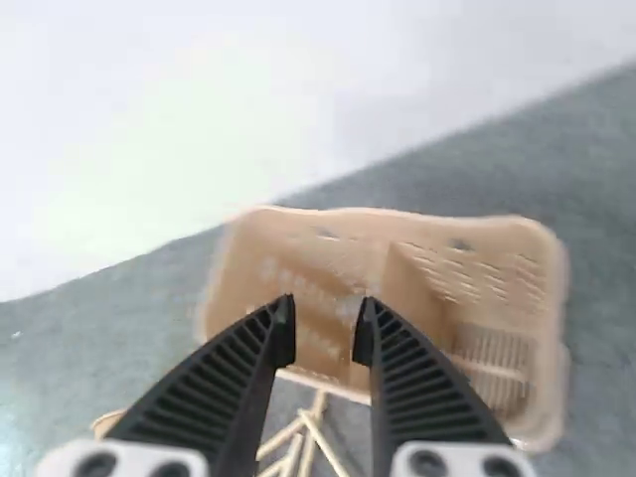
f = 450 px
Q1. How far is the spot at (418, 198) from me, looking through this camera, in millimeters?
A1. 366 millimeters.

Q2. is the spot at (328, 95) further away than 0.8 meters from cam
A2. Nope.

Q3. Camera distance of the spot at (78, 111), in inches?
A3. 13.9 inches.

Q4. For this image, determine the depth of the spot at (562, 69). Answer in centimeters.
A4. 32.8 centimeters.

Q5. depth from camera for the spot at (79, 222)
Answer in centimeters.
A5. 48.1 centimeters.

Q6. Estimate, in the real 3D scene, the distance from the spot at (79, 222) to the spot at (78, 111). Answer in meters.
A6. 0.166 meters.

